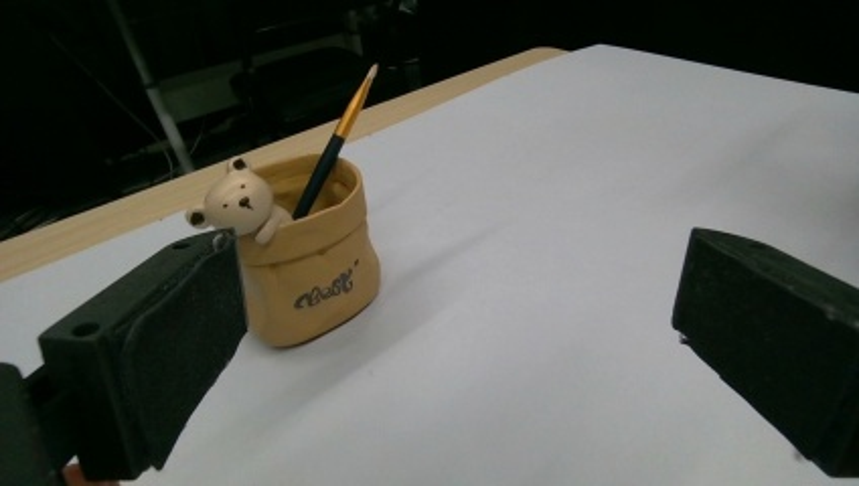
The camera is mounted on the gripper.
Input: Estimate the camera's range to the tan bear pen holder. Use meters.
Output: 0.219 metres
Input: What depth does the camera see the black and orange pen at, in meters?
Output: 0.236 metres
